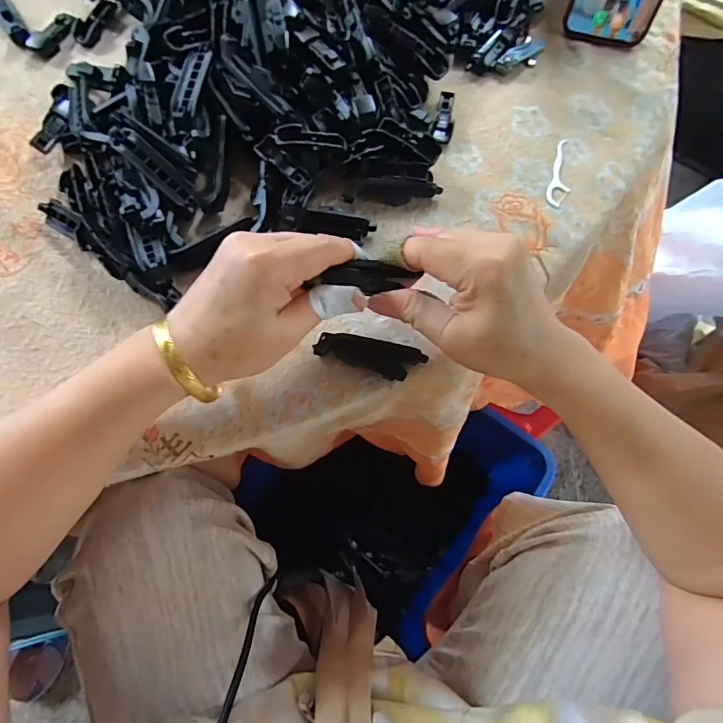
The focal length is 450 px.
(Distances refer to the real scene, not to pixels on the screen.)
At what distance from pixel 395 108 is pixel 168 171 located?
0.178 metres

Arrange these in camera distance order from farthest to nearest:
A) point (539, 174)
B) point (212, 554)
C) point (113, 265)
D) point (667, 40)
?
1. point (667, 40)
2. point (539, 174)
3. point (212, 554)
4. point (113, 265)

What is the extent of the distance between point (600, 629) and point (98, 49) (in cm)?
61.7

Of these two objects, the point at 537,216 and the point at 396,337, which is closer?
the point at 396,337

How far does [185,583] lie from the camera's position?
0.309m

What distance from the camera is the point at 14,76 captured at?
37.5 centimetres

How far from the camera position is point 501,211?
0.353 m

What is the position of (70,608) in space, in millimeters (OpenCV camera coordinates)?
(-195, 166, 300)

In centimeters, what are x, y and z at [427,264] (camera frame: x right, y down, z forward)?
(3.6, -5.3, 24.1)

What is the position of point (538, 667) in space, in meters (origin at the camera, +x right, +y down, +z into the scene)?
(0.132, 0.228, 0.334)

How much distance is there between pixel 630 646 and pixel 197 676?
297mm

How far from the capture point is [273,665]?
15.00 inches

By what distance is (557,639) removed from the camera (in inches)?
12.89

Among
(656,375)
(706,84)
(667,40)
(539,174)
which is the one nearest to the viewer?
(539,174)

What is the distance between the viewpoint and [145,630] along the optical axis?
296 millimetres

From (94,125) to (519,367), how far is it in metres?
0.349

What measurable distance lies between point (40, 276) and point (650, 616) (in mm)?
479

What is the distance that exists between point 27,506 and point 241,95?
0.965 ft

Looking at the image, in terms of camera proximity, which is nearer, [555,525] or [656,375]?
[555,525]

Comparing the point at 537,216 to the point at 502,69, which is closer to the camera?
the point at 537,216

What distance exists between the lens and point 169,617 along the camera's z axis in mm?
301

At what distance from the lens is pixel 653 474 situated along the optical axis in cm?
25.6

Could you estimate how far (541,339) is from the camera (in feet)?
0.797
